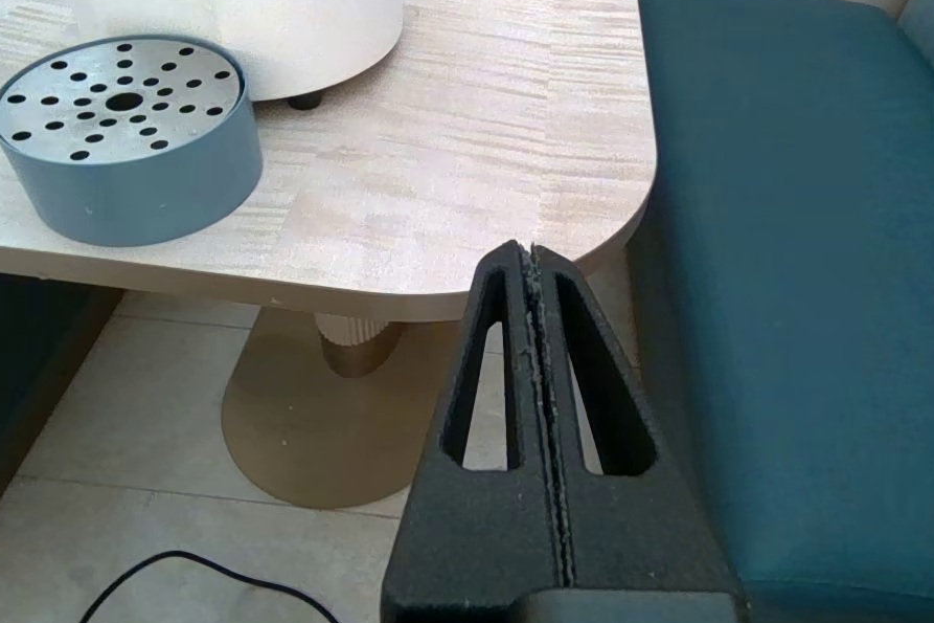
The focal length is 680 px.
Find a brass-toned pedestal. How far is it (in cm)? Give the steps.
Position in the image: (302, 420)
Edges: (329, 509), (342, 345)
Span in the image = √((342 - 329)² + (509 - 345)²) = 165 px
True span ≈ 26.9 cm
Distance = focal length × true span / span in the image = 680 × 26.9 / 165 = 110.9 cm
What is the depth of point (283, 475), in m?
1.05
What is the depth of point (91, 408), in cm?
110.4
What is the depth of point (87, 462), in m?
1.04
